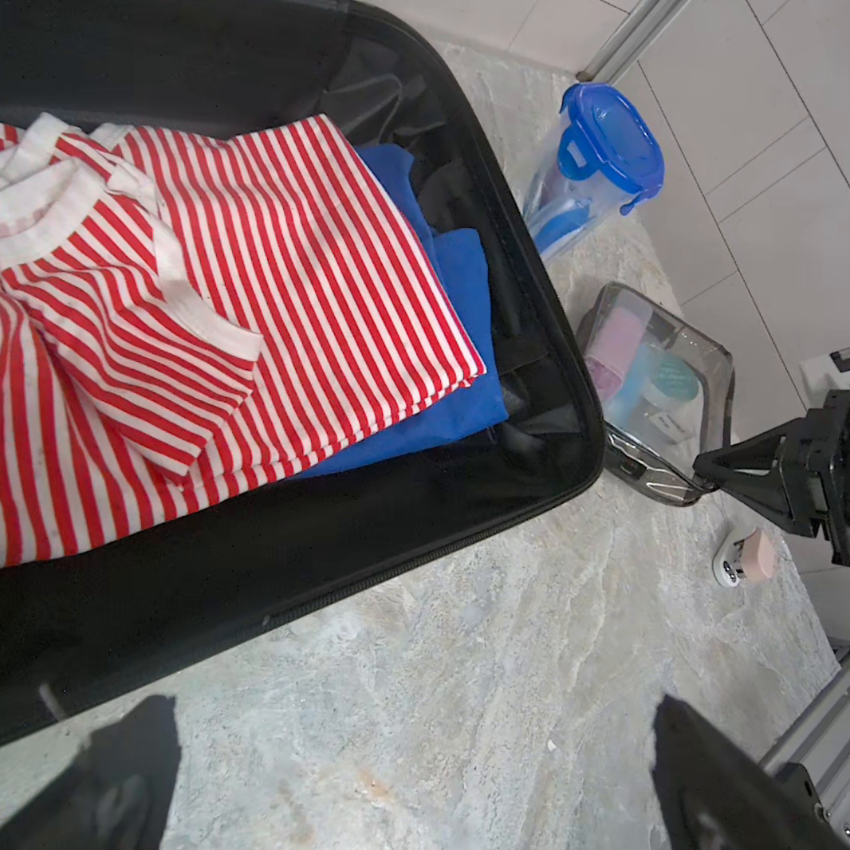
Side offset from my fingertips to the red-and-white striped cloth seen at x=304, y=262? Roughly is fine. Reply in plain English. Roughly 6 cm left for the red-and-white striped cloth seen at x=304, y=262.
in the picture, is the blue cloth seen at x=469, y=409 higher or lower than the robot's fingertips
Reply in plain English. In the picture, the blue cloth seen at x=469, y=409 appears higher than the robot's fingertips.
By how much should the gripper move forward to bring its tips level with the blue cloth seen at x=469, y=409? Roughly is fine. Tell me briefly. Around 23 cm to go.
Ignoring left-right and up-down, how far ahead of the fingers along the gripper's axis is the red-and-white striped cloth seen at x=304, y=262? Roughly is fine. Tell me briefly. 26 cm ahead.
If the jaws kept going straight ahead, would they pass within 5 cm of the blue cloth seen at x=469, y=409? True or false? false
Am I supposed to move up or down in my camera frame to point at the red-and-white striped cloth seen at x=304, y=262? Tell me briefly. That's a move up.
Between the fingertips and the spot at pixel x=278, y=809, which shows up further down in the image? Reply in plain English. The spot at pixel x=278, y=809 is further down in the image.
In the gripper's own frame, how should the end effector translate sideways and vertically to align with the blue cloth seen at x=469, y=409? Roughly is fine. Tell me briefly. You'd move 3 cm right and 6 cm down.
